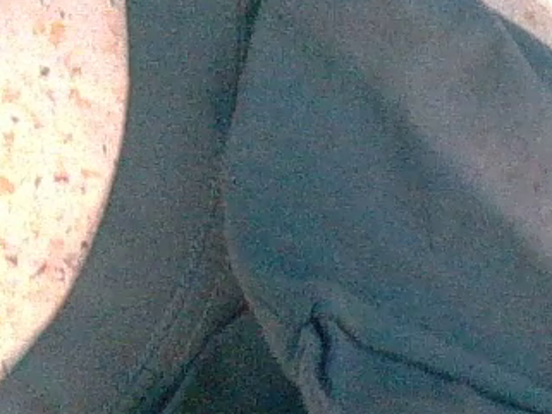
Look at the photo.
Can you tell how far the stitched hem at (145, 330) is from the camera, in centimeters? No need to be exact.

About 17 centimeters.

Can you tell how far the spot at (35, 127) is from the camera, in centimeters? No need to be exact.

Approximately 16 centimeters.

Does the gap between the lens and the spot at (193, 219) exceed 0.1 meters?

yes

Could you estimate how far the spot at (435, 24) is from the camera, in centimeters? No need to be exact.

16 centimeters, roughly.

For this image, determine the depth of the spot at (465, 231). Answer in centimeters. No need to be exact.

Around 17 centimeters.

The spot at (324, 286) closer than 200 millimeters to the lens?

yes

